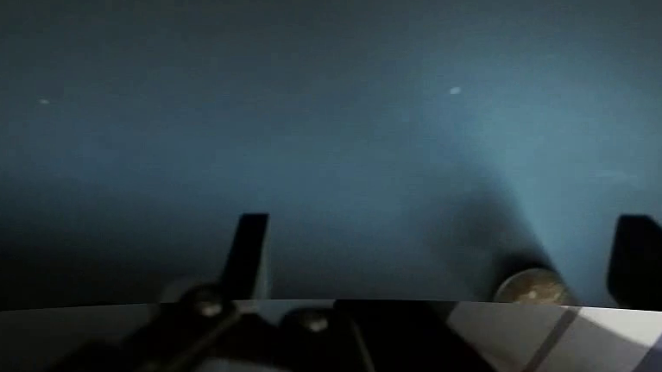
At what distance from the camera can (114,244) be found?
0.325 meters

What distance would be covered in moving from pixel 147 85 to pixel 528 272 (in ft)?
0.745

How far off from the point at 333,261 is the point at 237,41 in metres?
0.130

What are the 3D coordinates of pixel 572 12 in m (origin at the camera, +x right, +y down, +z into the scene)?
(0.110, -0.079, 0.291)

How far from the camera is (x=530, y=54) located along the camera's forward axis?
29.8 cm

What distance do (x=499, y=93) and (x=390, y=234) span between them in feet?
0.301

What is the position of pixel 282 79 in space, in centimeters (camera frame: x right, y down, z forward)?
(-2.2, -4.9, 29.1)

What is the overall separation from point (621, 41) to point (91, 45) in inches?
9.57

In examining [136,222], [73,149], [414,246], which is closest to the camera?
[73,149]

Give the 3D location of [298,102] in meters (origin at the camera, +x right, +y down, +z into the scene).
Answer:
(-0.016, -0.040, 0.297)

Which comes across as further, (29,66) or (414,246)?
(414,246)

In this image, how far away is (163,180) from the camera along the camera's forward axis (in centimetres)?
31.0

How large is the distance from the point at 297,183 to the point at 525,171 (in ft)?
0.385

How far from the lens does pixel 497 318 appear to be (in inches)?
14.67

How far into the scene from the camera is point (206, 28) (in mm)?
276

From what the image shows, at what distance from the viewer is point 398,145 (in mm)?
314

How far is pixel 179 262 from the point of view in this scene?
335 mm

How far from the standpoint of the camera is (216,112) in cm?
29.5

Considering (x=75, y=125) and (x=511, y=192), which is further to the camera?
(x=511, y=192)

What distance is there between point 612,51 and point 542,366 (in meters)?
0.197

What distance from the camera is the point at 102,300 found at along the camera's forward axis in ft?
1.121

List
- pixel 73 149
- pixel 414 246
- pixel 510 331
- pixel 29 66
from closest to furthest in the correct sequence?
pixel 29 66, pixel 73 149, pixel 414 246, pixel 510 331

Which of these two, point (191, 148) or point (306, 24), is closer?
point (306, 24)
